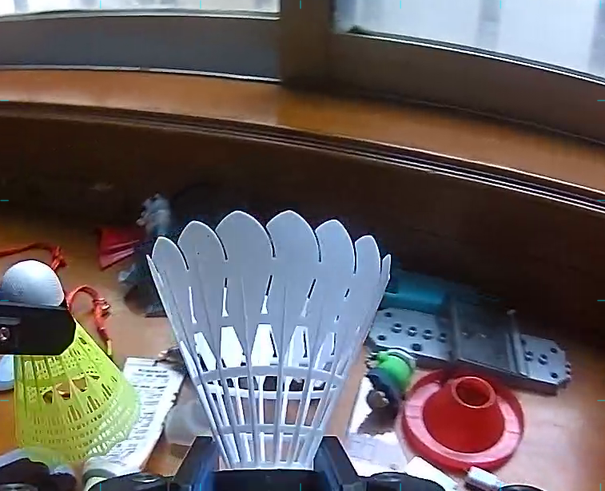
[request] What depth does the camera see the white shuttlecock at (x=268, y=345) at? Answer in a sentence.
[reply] From the viewpoint of this photo, the white shuttlecock at (x=268, y=345) is 0.128 meters away.
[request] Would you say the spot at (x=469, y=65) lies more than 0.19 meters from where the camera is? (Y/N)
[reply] Y
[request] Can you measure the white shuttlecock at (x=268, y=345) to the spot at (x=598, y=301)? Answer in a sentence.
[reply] Going straight from the white shuttlecock at (x=268, y=345) to the spot at (x=598, y=301) covers 0.325 meters.
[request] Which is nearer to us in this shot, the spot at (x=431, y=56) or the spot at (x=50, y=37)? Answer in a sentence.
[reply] In the depth comparison of the spot at (x=431, y=56) and the spot at (x=50, y=37), the closer one is the spot at (x=431, y=56).
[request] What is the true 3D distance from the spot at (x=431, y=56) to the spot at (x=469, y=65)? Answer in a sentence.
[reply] distance from the spot at (x=431, y=56) to the spot at (x=469, y=65) is roughly 0.030 meters
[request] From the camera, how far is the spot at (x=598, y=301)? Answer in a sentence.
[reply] Judging by eye, the spot at (x=598, y=301) is 0.374 meters from the camera.
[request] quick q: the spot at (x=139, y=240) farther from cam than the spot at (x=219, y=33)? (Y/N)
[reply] N
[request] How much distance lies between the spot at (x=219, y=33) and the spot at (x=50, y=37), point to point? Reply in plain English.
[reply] Straight-line distance, the spot at (x=219, y=33) to the spot at (x=50, y=37): 0.206 meters.
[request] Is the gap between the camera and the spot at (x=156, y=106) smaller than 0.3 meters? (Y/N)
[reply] N
